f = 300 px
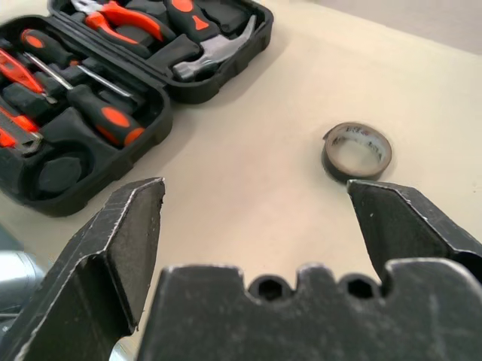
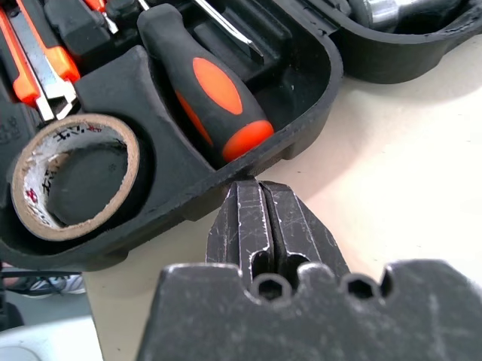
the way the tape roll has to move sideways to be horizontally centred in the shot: right.
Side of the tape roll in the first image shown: right.
